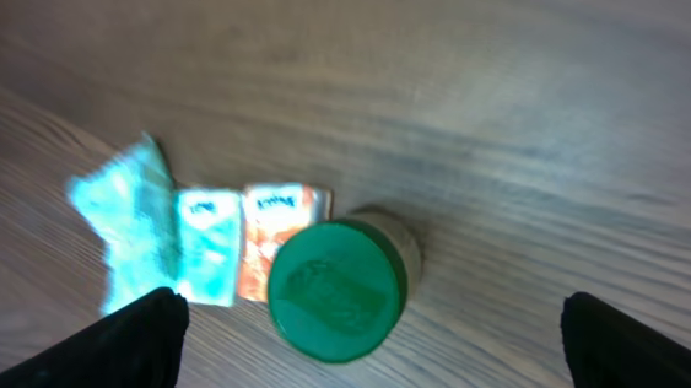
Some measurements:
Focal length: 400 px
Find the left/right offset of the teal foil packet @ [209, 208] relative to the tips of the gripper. 11.6 centimetres left
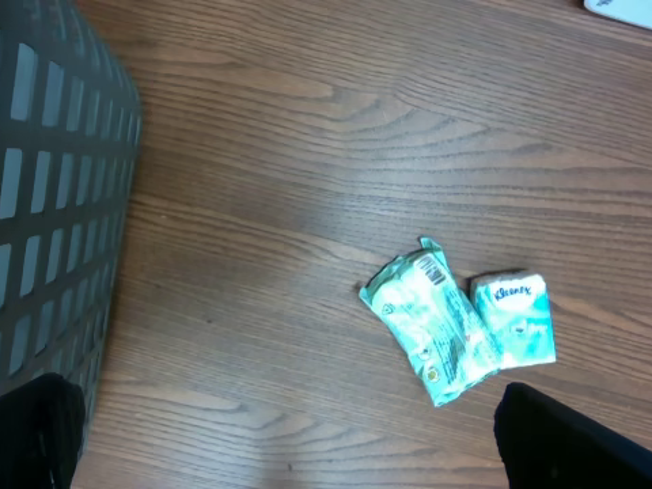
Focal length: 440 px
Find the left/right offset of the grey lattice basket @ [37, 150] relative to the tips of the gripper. 9.8 centimetres left
